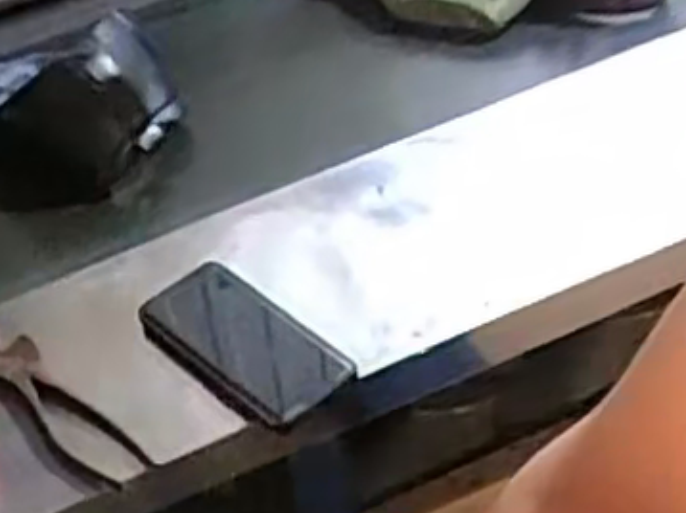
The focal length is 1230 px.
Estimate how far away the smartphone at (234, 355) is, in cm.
96.7
